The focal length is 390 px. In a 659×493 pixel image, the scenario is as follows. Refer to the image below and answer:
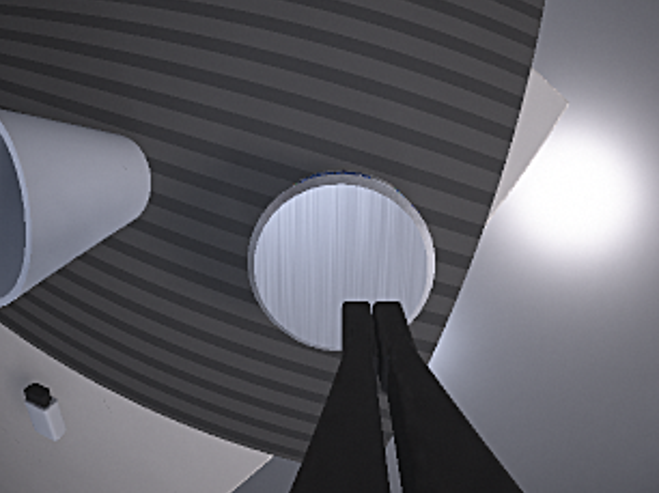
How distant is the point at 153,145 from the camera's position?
195 millimetres

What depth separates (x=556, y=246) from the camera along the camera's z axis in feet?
2.623

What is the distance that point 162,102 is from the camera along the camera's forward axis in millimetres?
188

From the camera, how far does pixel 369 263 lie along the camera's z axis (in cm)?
16.8

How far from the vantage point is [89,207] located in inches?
5.38

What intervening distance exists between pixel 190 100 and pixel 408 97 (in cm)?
11.5

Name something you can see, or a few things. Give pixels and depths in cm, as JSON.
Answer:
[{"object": "plug", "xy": [44, 412], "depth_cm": 23.7}, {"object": "can", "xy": [339, 255], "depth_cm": 16.8}, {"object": "cup", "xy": [57, 194], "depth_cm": 11.3}]

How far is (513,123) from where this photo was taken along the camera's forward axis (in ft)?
0.592

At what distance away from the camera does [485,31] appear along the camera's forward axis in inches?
6.63

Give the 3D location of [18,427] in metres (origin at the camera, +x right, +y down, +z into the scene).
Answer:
(-0.310, 0.198, 0.278)

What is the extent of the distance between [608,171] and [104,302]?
3.221 feet

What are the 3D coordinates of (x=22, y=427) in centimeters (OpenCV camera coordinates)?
(-30.2, 19.5, 27.7)

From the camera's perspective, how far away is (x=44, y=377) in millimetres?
252

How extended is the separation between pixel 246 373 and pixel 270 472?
3.301 feet
